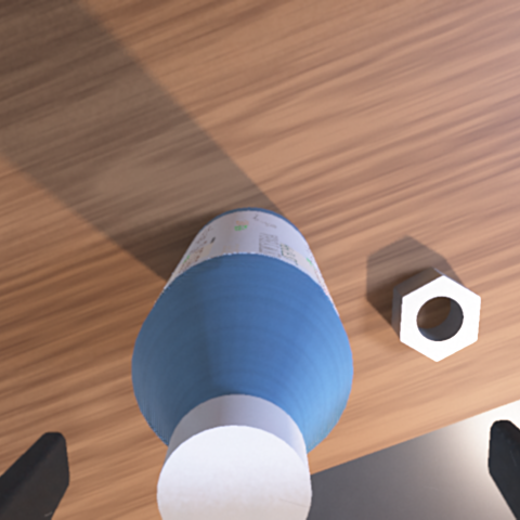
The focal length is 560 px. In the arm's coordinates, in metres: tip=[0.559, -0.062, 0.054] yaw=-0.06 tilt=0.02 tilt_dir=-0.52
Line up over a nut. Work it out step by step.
Nut: pixel (445, 332)
Where the gripper would land: (274, 370)
Offset right in the picture ≈ 0.092 m
Offset up in the picture ≈ -0.026 m, after correcting for the viewing angle (in raw pixels, the point is above the landing spot)
Picture right, in the arm's axes = (cos(yaw), sin(yaw)) = (cos(-0.06), sin(-0.06)) = (0.998, -0.060)
Picture up, in the arm's axes = (-sin(yaw), cos(yaw)) = (0.060, 0.998)
Move = offset right * picture right + offset up * picture up = 0.092 * (0.998, -0.060) + (-0.026) * (0.060, 0.998) = (0.090, -0.031) m
Target = tip + move = (0.559, -0.062) + (0.090, -0.031) = (0.649, -0.093) m
Distance to move = sqrt(0.090^2 + (-0.031)^2) = 0.095 m
Lined up to begin with (within 0.02 m)? 0.095 >= 0.02, so no
